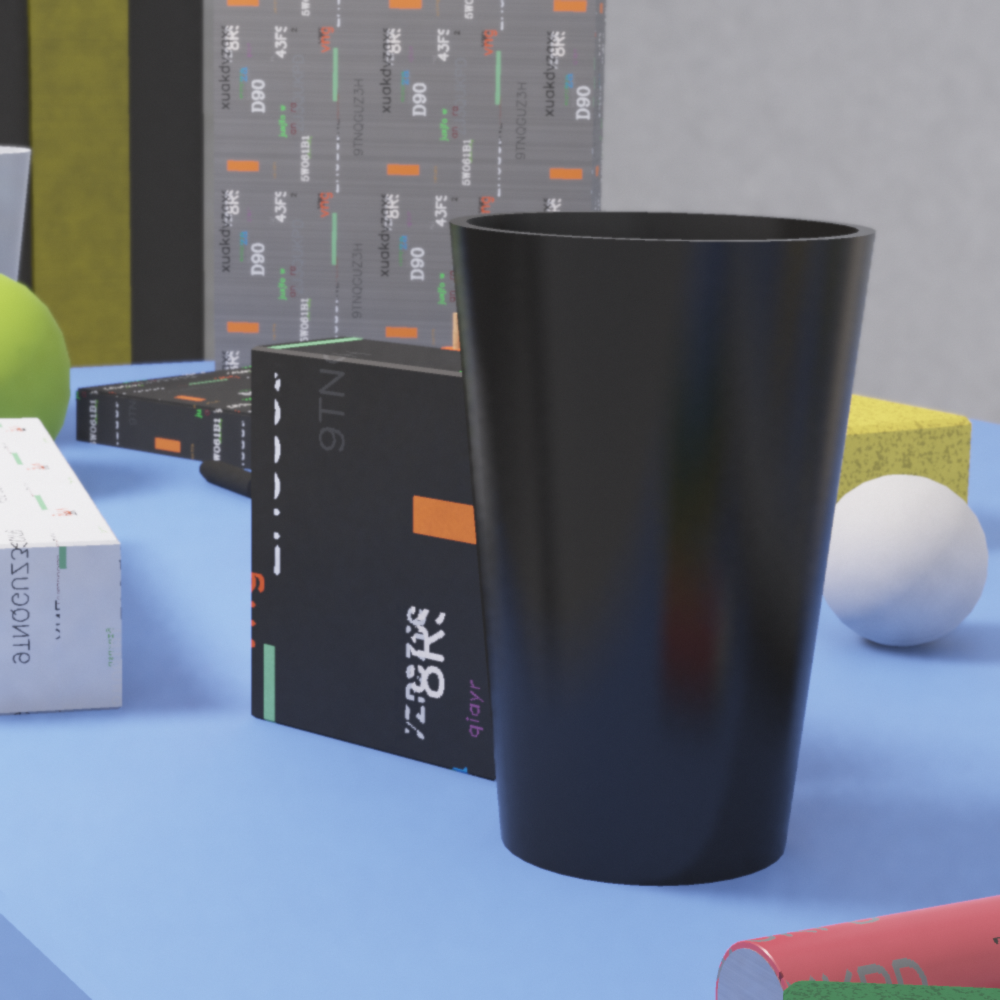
Report the depth value at the ball @ (904, 560). Give it in m.
The distance from the camera to the ball @ (904, 560) comes out to 0.588 m.

depth check: the cup @ (653, 521) vs the box @ (367, 551), which is farther
Seen from the camera, of the cup @ (653, 521) and the box @ (367, 551) the further one is the box.

How far does point (127, 454) lie from the point of view of this shot in m?
The image puts point (127, 454) at a depth of 0.875 m.

Tell me whether point (617, 33) is closer to the camera than the plug @ (227, 477). Return a boolean.
false

From where this photo was taken, how far away is point (289, 670) in m?
Point (289, 670) appears at a camera distance of 0.524 m.

How far from the cup @ (653, 521) is the plug @ (227, 477) in m?
Taking depth into account, the plug @ (227, 477) and the cup @ (653, 521) are 0.405 m apart.

Now determine: point (797, 417) or point (920, 987), which is farther from the camera?
From the camera's viewpoint, the farther of point (797, 417) and point (920, 987) is point (797, 417).

